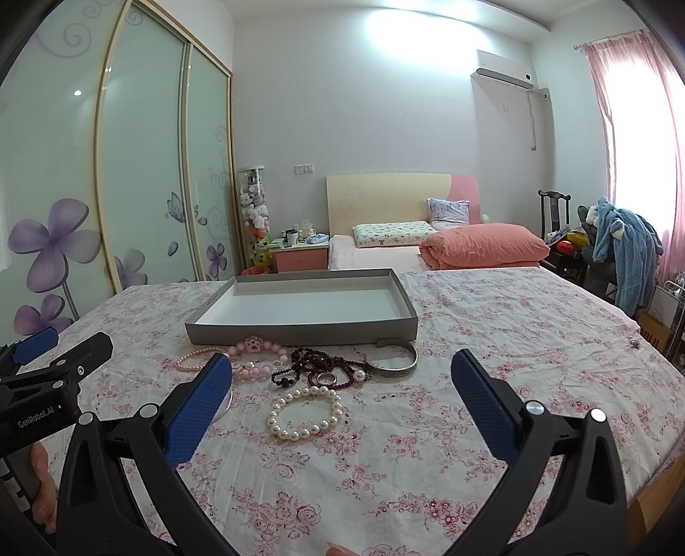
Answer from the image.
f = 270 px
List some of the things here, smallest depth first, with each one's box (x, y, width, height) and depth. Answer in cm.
1. white pearl bracelet: [266, 386, 77, 55]; 22.0 cm
2. silver bangle: [364, 339, 54, 38]; 27.3 cm
3. pink bead bracelet: [175, 336, 113, 45]; 27.8 cm
4. grey shallow box: [185, 269, 233, 77]; 43.6 cm
5. pink folded quilt: [419, 223, 131, 47]; 121.3 cm
6. green patterned pillow: [354, 221, 82, 27]; 198.8 cm
7. pink nightstand: [272, 242, 56, 31]; 216.3 cm
8. blue white pillow: [427, 198, 43, 33]; 220.1 cm

